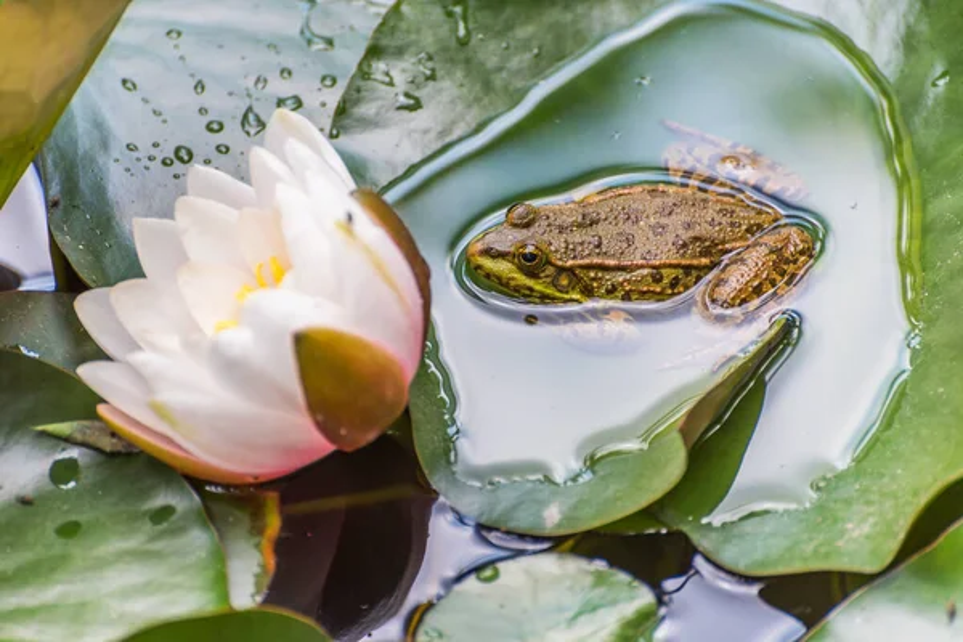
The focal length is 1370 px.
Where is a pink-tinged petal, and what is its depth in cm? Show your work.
Location: (239, 432)
Endpoints: (151, 406), (328, 453)
Size in pixels = √((328 - 151)² + (453 - 406)²) = 183 px
Actual size ≈ 3.6 cm
Depth = focal length · actual size / size in pixels = 1370 · 3.6 / 183 = 27.0 cm
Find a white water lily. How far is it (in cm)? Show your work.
Location: (262, 316)
Endpoints: (143, 448), (374, 195)
Size in pixels = √((374 - 143)² + (448 - 195)²) = 343 px
Actual size ≈ 6.7 cm
Depth = focal length · actual size / size in pixels = 1370 · 6.7 / 343 = 26.8 cm
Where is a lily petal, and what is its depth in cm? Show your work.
Location: (175, 451)
Endpoints: (97, 411), (283, 475)
Size in pixels = √((283 - 97)² + (475 - 411)²) = 197 px
Actual size ≈ 3.9 cm
Depth = focal length · actual size / size in pixels = 1370 · 3.9 / 197 = 27.1 cm
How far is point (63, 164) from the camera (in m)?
0.32
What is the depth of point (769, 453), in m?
0.29
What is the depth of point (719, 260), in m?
0.36
